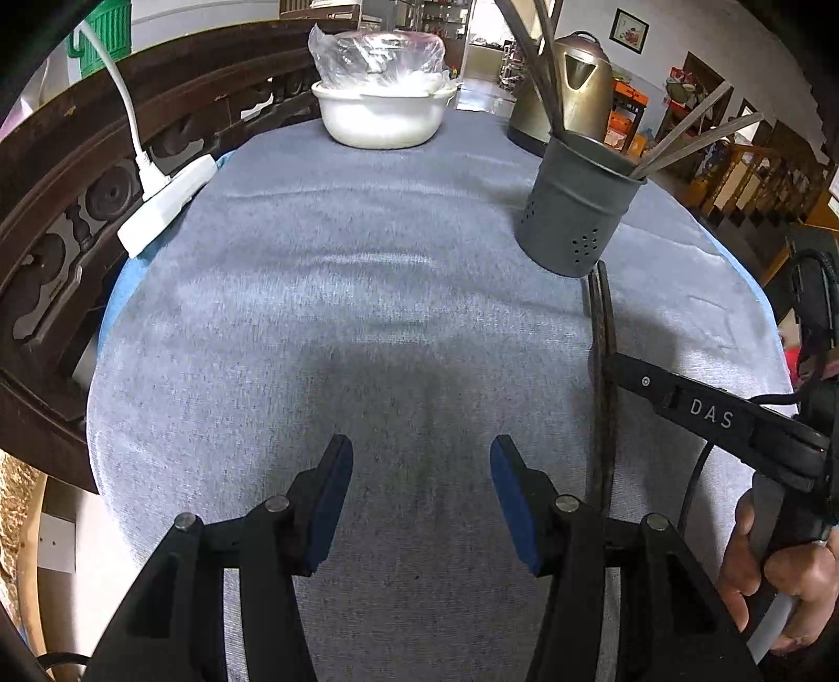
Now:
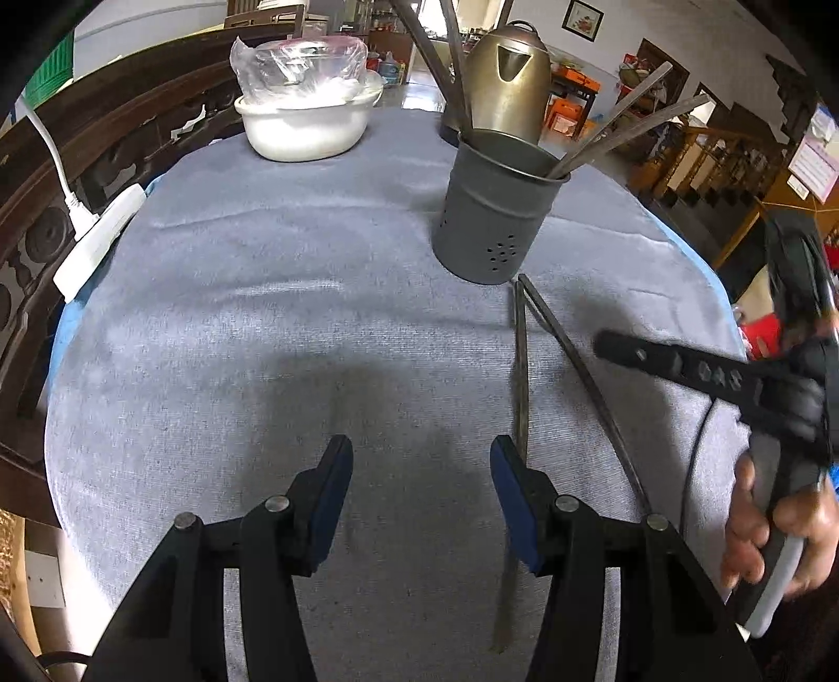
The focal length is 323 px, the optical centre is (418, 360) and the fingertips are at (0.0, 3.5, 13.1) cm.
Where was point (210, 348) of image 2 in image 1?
[295, 309]
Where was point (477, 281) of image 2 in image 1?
[558, 272]
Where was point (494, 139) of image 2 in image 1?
[576, 139]
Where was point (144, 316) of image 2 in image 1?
[221, 274]
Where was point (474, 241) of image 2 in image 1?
[560, 232]
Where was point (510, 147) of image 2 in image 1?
[591, 147]
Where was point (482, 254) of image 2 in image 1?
[566, 246]
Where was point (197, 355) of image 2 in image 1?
[281, 315]
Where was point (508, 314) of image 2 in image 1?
[585, 305]
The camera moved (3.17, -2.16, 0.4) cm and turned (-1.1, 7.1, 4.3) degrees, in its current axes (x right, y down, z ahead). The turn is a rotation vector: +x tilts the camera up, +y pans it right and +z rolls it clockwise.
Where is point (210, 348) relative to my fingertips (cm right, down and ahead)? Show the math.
Match in image 1: (295, 309)
Lens distortion: significant, but it mostly cancels in the depth
With the camera's turn undone = (295, 309) rotated by (1.1, -7.1, -4.3) degrees = (242, 311)
Disparity in y = 311 - 348 = -37 px
Pixels from centre = 311 - 360 = -49 px
Depth = (focal length · move down - pixels from centre · move ahead) / disparity = (323 · (-2.16) - (-49) · 0.4) / (-37) = (-697.68 - (-19.6)) / (-37) = -678.08 / (-37) = 18.3 cm
Right of the camera ≈ -13.9 cm
Down from the camera ≈ -0.8 cm
From the fingertips = (right, down, depth) - fingertips = (-13.9, -0.8, 18.3) - (0.0, 3.5, 13.1) = (-13.9, -4.3, 5.2) cm
Between the fingers? no
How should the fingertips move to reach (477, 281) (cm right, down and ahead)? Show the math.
Match in image 1: (558, 272)
Lens distortion: too large to triangulate
Depth by eye ≈ 24.3 cm
Right of the camera ≈ 4.6 cm
Down from the camera ≈ -6.2 cm
From the fingertips = (right, down, depth) - fingertips = (4.6, -6.2, 24.3) - (0.0, 3.5, 13.1) = (4.6, -9.7, 11.2) cm
Between the fingers? no
